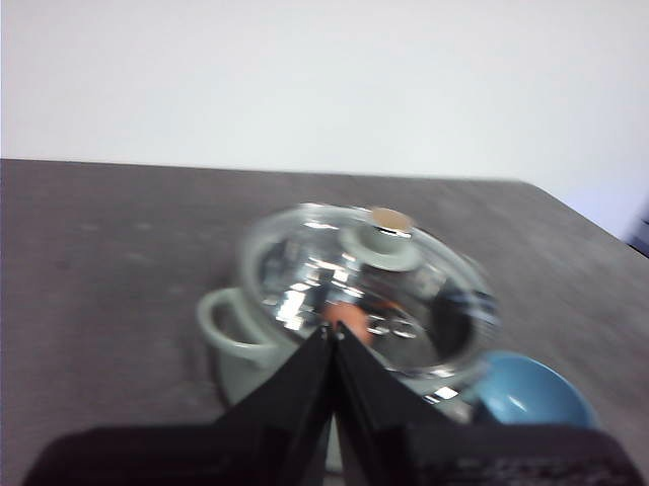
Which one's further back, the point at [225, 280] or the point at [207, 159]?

The point at [207, 159].

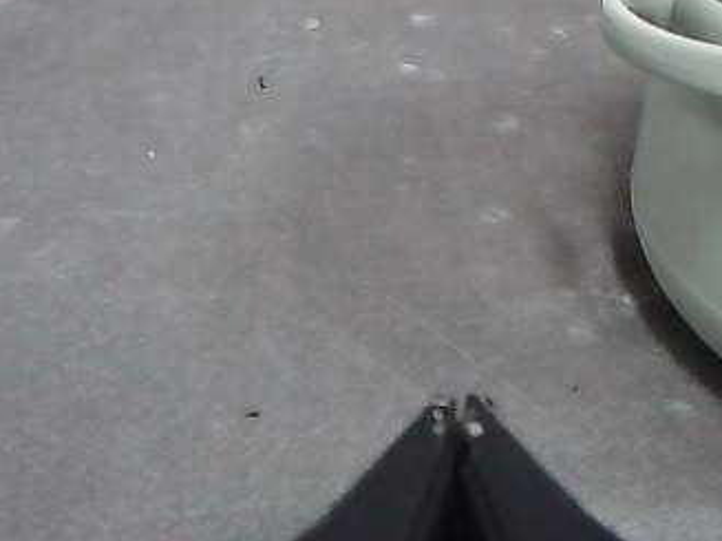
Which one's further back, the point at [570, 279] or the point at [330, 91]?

The point at [330, 91].

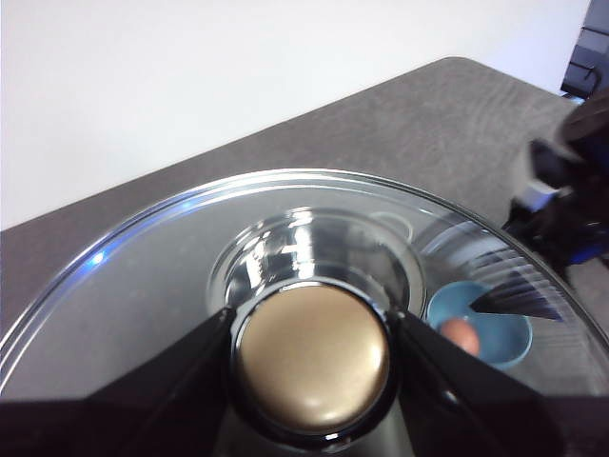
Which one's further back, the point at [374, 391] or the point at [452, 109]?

The point at [452, 109].

